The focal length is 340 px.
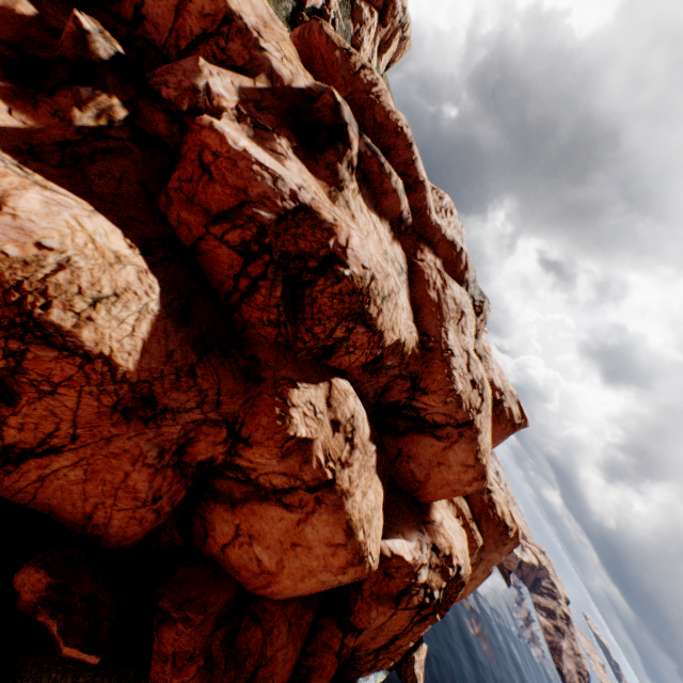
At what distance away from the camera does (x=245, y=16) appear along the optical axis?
81.1ft

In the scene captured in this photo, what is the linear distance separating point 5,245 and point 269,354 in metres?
12.6

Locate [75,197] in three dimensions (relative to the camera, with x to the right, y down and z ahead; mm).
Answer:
(-11811, -6367, 15148)

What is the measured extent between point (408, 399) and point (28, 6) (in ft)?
114

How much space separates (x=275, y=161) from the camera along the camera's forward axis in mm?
22172

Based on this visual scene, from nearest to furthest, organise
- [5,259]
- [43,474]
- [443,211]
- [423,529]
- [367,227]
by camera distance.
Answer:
[5,259], [43,474], [367,227], [423,529], [443,211]

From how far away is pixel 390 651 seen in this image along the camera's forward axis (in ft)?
105

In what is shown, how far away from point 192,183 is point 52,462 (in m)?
16.5

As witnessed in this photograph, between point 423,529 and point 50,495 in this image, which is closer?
point 50,495

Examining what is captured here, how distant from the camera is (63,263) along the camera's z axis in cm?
1322

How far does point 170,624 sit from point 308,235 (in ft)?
80.0

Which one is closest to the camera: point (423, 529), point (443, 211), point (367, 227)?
point (367, 227)

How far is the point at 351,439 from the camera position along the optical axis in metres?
23.3

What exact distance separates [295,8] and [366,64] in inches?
1728

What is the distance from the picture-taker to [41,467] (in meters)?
17.1

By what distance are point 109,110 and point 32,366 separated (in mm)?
14508

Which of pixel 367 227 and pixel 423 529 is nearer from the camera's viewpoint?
pixel 367 227

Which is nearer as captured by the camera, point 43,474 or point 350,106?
point 43,474

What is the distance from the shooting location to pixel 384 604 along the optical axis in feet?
91.0

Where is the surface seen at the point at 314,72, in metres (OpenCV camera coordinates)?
(-2.57, -25.50, 32.31)

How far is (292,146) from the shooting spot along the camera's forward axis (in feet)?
80.8

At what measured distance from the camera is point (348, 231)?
21859 mm

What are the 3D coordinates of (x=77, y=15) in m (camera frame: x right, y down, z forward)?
(-14.14, -17.45, 18.28)
